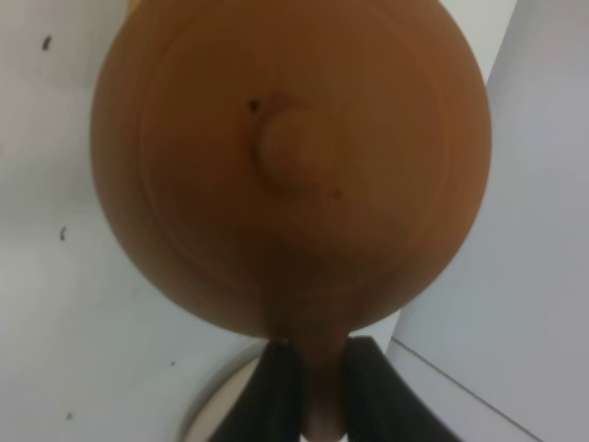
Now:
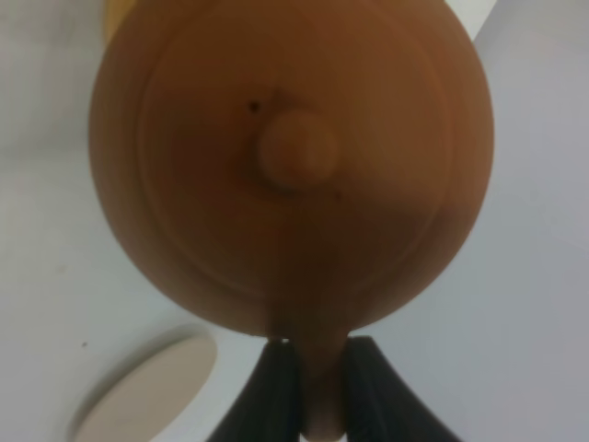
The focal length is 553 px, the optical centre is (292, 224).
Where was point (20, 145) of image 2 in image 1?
[76, 185]
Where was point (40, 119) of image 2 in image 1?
[88, 159]
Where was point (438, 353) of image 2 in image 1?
[542, 341]
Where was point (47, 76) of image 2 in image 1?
[87, 120]
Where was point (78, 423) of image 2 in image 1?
out of view
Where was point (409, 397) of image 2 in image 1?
on the gripper
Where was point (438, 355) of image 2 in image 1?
[542, 344]
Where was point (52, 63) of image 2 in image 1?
[89, 107]
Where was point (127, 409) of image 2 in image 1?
hidden
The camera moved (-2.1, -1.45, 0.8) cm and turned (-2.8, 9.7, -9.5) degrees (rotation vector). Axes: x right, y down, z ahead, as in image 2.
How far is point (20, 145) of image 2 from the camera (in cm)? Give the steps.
In image 1: (76, 185)
Lens distortion: small
Without the rotation = (76, 185) rotated by (2.8, -9.7, 9.5) degrees = (-29, 107)
Parallax in x = -29 − 20 = -49 px
Pixels from centre = -29 − 292 = -321 px
Depth = (focal length × move right − pixels from centre × move ahead) ÷ parallax = (553 × (-2.1) − (-321) × 0.8) ÷ (-49) = (-1161.3 − (-256.8)) ÷ (-49) = -904.5 ÷ (-49) = 18.5 cm
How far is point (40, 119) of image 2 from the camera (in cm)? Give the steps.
In image 1: (88, 159)
Lens distortion: small
Without the rotation = (88, 159) rotated by (2.8, -9.7, 9.5) degrees = (-11, 81)
Parallax in x = -11 − 40 = -51 px
Pixels from centre = -11 − 292 = -303 px
Depth = (focal length × move right − pixels from centre × move ahead) ÷ parallax = (553 × (-2.1) − (-303) × 0.8) ÷ (-51) = (-1161.3 − (-242.4)) ÷ (-51) = -918.9 ÷ (-51) = 18.0 cm
